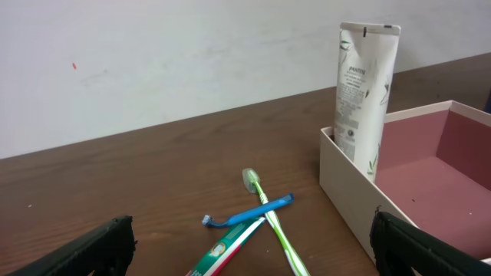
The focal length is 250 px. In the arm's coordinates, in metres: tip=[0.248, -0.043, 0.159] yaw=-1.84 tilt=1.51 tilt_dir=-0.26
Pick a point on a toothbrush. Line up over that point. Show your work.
Toothbrush: at (272, 222)
Spot straight below the gripper: below the picture
Error right in the picture ≈ 0.013 m
Error up in the picture ≈ 0.145 m
Picture right, in the arm's axes = (cos(yaw), sin(yaw)) = (cos(-1.84), sin(-1.84)) = (-0.266, -0.964)
Picture up, in the arm's axes = (-sin(yaw), cos(yaw)) = (0.964, -0.266)
Move = error right × picture right + error up × picture up = 0.013 × (-0.266, -0.964) + 0.145 × (0.964, -0.266) = (0.136, -0.051) m
New position = tip + move = (0.248, -0.043) + (0.136, -0.051) = (0.384, -0.094) m
Length of the move = √(0.136² + (-0.051)²) = 0.145 m
Lined up already (within 0.02 m)? 0.145 ≥ 0.02, so no
